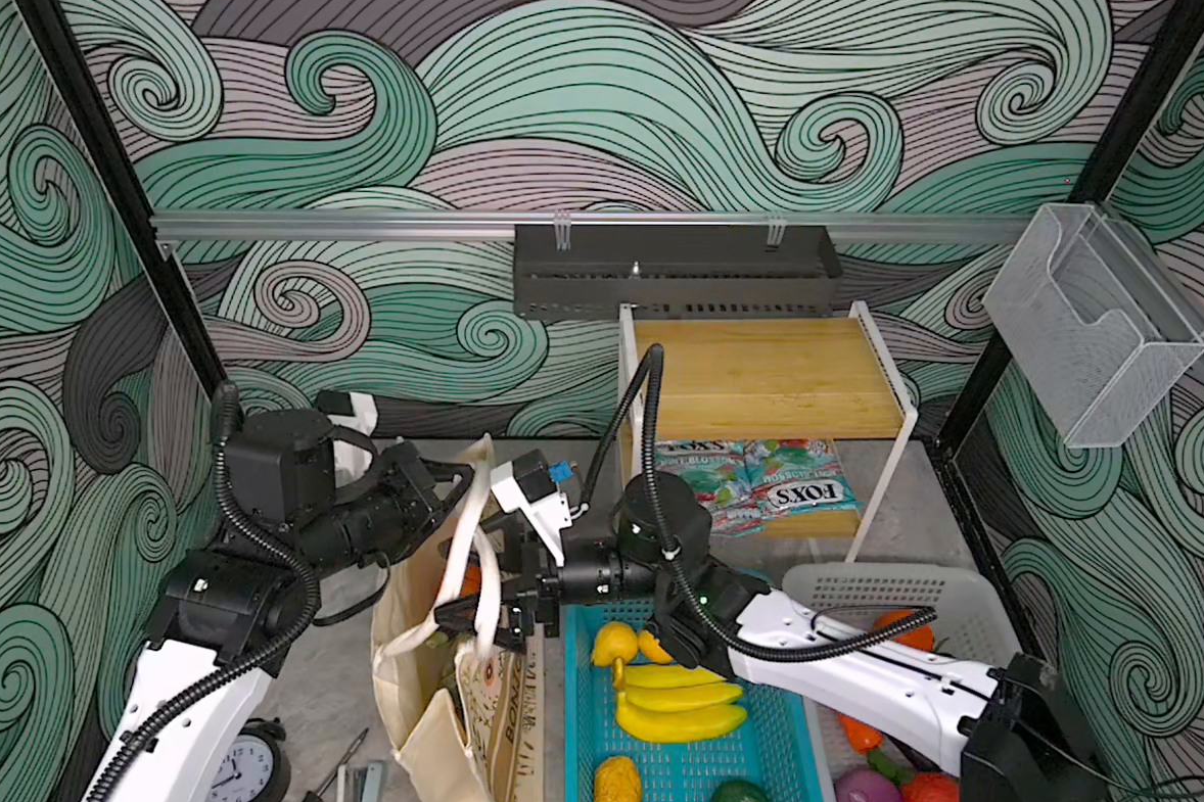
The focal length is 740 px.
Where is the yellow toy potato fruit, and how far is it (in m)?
(618, 793), 0.819 m
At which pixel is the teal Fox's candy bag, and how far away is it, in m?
(782, 476), 0.932 m
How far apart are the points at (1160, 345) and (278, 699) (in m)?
1.098
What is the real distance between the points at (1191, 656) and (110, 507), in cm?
126.5
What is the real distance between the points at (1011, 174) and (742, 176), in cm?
33.6
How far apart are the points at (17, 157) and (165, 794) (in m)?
0.717
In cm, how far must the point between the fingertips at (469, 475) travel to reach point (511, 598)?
14.8
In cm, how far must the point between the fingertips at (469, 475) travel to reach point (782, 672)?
31.5
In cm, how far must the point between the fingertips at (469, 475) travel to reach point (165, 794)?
35.2
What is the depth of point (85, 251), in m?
0.875
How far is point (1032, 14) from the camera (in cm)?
79.3
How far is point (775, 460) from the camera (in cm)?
94.8
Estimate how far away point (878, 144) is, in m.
0.910
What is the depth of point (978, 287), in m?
1.063
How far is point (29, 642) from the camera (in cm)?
79.1
